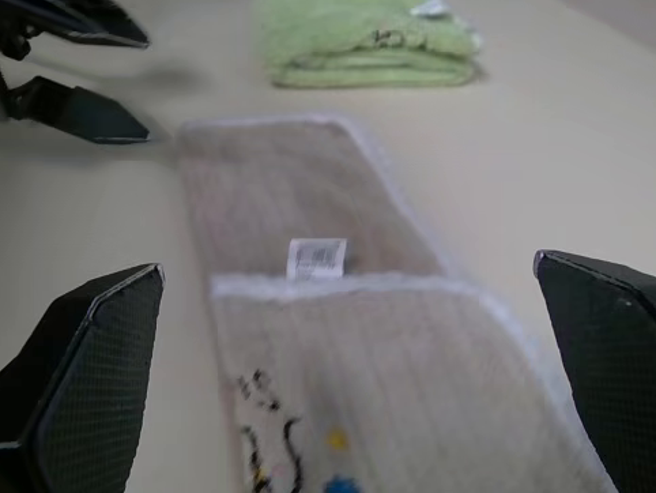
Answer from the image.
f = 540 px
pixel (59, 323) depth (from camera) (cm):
6.9
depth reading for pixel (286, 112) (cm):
36.6
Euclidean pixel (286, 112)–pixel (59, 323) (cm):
31.3
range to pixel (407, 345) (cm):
21.9
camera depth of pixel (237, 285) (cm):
24.0
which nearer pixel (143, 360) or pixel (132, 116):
pixel (143, 360)
